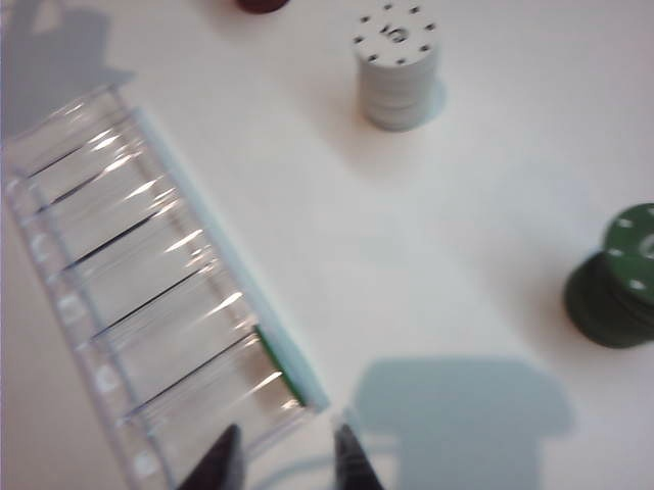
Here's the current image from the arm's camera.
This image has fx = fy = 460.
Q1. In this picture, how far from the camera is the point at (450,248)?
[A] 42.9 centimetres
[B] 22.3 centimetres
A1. [B]

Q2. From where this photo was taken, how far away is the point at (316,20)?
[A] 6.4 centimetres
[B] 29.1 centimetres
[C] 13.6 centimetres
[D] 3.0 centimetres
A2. [B]

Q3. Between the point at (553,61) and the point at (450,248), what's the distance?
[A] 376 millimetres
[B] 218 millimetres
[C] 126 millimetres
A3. [C]

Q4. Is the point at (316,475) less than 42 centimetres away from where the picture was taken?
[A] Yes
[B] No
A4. [A]

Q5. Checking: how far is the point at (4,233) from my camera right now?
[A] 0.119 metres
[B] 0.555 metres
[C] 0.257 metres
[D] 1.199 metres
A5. [C]

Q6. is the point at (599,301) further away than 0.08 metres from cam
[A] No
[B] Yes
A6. [B]

